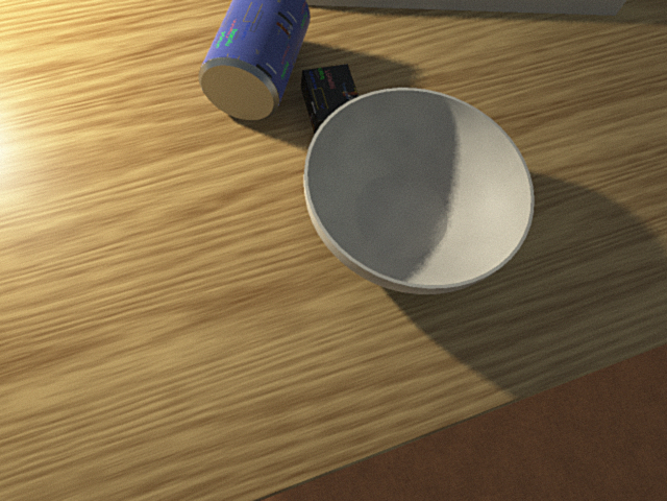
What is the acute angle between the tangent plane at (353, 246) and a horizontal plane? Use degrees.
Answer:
32
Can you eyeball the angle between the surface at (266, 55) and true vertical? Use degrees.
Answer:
58
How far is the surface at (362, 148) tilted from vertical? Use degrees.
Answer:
53
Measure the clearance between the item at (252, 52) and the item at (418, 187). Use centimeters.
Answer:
5.3
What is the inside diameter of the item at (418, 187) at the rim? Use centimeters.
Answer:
17.2
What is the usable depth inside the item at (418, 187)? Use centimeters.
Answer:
5.8
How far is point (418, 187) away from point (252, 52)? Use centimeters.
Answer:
18.3
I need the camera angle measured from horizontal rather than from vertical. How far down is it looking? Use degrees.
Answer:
65
